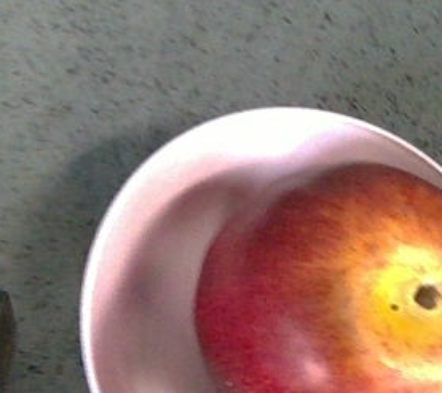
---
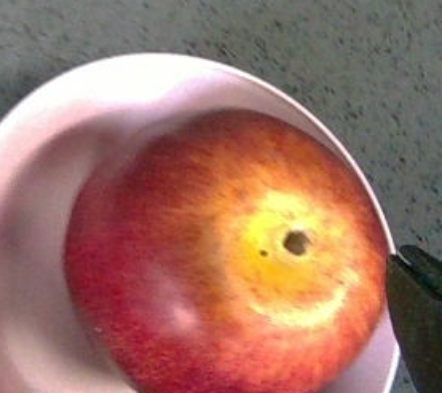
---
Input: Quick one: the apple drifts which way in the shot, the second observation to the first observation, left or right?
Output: Right.
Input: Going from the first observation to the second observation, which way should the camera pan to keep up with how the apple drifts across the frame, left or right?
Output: Left.
